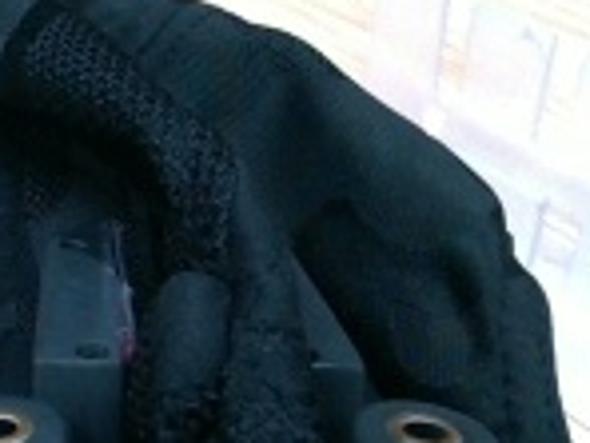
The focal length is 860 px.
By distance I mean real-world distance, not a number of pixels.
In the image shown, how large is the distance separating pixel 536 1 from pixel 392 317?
1.147ft

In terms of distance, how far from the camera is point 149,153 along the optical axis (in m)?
0.098

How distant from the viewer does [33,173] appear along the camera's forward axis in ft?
0.362

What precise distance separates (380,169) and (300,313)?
0.023 m

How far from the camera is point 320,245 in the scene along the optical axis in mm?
106

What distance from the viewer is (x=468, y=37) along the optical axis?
389mm

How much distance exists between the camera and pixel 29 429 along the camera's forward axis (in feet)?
0.222

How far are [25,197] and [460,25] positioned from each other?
1.018 feet

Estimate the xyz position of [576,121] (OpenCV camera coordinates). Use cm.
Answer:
(10.0, -3.6, 35.7)

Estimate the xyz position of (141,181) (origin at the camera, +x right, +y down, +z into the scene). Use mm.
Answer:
(-18, -5, 101)

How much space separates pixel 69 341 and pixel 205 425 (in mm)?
15

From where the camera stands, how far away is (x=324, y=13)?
0.410 meters

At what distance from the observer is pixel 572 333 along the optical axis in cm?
25.7

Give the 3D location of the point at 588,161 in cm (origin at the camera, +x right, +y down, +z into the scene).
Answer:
(10.0, -2.1, 34.1)

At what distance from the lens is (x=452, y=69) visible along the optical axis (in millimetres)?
375

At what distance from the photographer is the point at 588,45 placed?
39.4 centimetres
